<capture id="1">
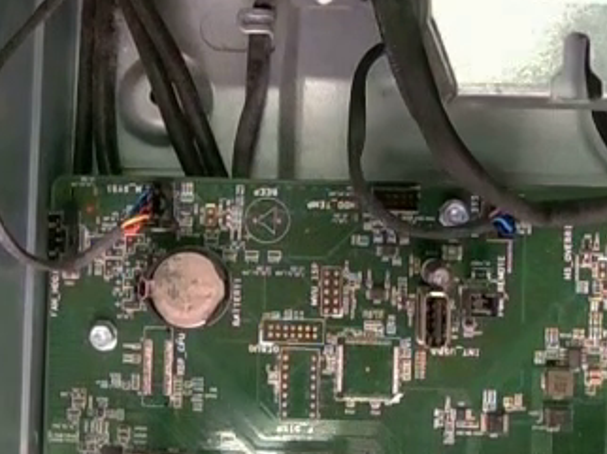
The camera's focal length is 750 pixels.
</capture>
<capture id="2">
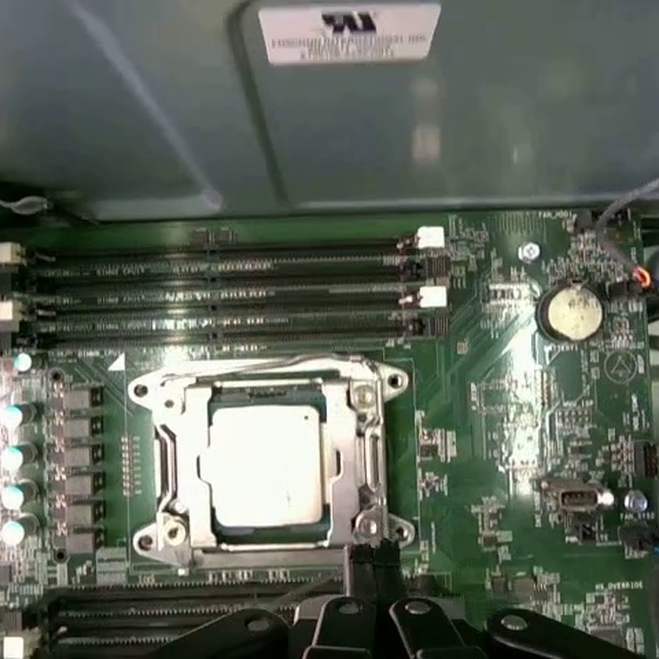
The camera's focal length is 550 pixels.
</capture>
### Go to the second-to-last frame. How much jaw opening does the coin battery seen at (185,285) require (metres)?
My estimate is 0.021 metres.

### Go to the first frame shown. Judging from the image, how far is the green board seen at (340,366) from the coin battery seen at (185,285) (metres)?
Around 0.047 metres, point to point.

